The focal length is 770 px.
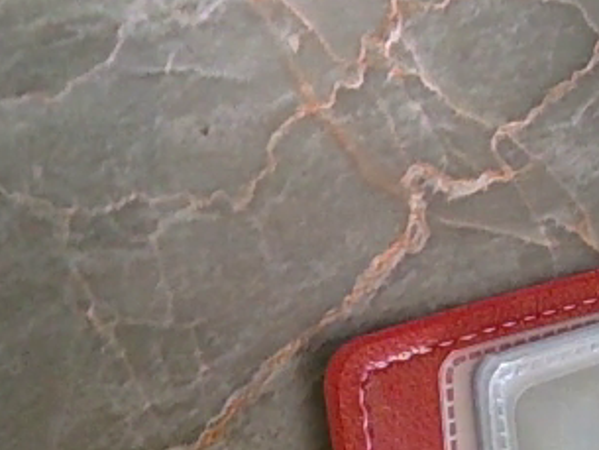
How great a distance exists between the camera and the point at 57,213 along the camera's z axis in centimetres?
7.5

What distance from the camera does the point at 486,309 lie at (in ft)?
0.290

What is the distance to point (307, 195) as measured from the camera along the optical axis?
83mm

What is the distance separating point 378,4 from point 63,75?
33mm

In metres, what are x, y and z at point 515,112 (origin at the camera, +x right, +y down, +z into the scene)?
(0.025, -0.013, 0.091)

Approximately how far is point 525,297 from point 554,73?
0.087 ft

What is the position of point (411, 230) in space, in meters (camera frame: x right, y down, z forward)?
(0.013, 0.001, 0.088)

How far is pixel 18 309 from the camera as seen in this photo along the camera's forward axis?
0.074 metres

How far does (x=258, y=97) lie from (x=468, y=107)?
0.025 m

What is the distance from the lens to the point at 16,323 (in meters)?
0.074

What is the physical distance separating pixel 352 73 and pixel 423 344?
30 mm

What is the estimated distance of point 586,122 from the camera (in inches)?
3.73

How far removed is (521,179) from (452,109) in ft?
0.041

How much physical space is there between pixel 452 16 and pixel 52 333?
54 millimetres

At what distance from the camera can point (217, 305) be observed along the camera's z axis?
8.1 cm

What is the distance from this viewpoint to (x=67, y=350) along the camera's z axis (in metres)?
0.076

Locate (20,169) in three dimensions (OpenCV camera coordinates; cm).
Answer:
(-2.6, -0.5, 7.3)

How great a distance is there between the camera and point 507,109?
9.1cm
